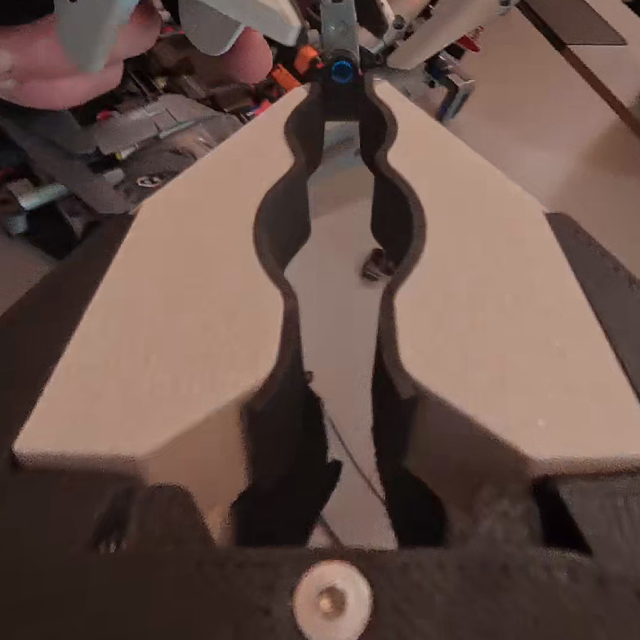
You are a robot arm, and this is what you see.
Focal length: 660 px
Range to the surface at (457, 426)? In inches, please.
2.8 inches.
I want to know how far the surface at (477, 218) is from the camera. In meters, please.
0.092 meters.
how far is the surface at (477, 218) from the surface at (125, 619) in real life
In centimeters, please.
6.2 centimeters.
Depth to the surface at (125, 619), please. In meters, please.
0.056 meters.
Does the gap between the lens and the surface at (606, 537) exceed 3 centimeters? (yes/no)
Yes.
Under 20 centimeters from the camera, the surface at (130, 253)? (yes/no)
Yes.
